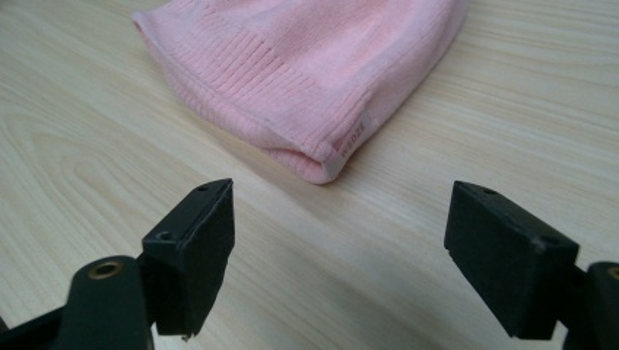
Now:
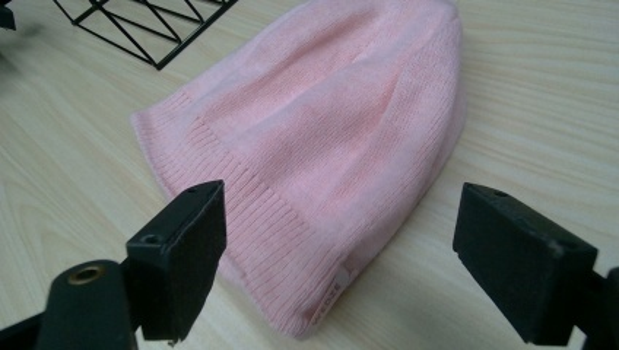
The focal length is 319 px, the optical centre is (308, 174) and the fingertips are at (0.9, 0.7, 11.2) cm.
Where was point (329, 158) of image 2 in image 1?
[341, 37]
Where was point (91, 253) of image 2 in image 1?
[91, 147]
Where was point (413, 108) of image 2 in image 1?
out of view
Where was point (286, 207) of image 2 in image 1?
[303, 77]
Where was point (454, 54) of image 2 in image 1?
out of view
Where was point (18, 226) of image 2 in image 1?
[4, 132]
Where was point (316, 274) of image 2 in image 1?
[342, 109]
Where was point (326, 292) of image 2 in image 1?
[352, 126]
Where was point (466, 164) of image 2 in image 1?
[471, 44]
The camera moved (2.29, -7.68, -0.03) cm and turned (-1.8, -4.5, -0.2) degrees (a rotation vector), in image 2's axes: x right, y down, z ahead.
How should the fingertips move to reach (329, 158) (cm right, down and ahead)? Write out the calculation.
Match in image 1: (341, 37)
Lens distortion: small
With the camera's turn undone = (341, 37) rotated by (1.8, 4.5, 0.2) degrees = (368, 23)
Shift in y = 23 - 158 = -135 px
Pixels from centre = 23 - 174 = -151 px
Depth = (focal length * move down - pixels from centre * move ahead) / shift = (319 * (-7.68) - (-151) * (-0.03)) / (-135) = (-2449.92 - 4.53) / (-135) = -2454.45 / (-135) = 18.2 cm
Right of the camera = (x - centre x) * depth / focal length = (329 - 308) * 18.2 / 319 = 1.2 cm
Down from the camera = (y - centre y) * depth / focal length = (158 - 174) * 18.2 / 319 = -0.9 cm
From the fingertips = (right, down, depth) - fingertips = (1.2, -0.9, 18.2) - (0.9, 0.7, 11.2) = (0.3, -1.6, 7.0) cm
Would the fingertips close on that exact spot? no
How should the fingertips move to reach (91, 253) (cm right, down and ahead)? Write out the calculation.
Match in image 1: (91, 147)
Lens distortion: small
With the camera's turn undone = (91, 147) rotated by (1.8, 4.5, 0.2) degrees = (125, 138)
Shift in y = 138 - 253 = -115 px
Pixels from centre = 138 - 174 = -36 px
Depth = (focal length * move down - pixels from centre * move ahead) / shift = (319 * (-7.68) - (-36) * (-0.03)) / (-115) = (-2449.92 - 1.08) / (-115) = -2451 / (-115) = 21.3 cm
Right of the camera: about -14.7 cm
Down from the camera: about 5.3 cm
From the fingertips = (right, down, depth) - fingertips = (-14.7, 5.3, 21.3) - (0.9, 0.7, 11.2) = (-15.6, 4.6, 10.1) cm
Would the fingertips close on that exact spot? no
